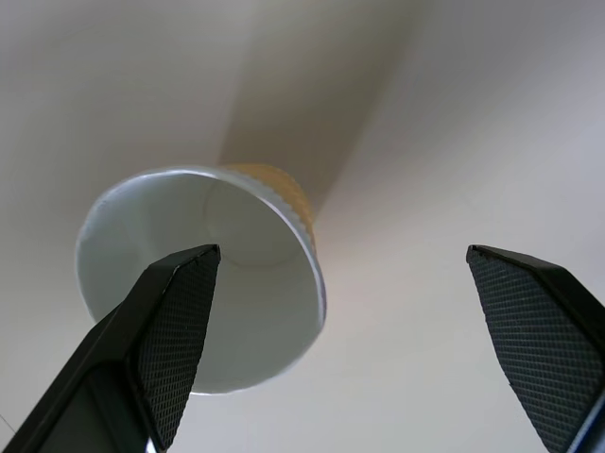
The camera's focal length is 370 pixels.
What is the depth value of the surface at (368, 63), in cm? The depth is 17.1 cm.
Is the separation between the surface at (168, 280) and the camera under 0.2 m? Yes
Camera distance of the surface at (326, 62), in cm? About 17.1 cm from the camera.
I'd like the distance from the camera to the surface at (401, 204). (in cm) It's 19.0 cm away.
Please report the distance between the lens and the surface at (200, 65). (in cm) 17.4 cm, roughly.
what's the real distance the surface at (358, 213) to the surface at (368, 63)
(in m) Roughly 0.072 m in a straight line.
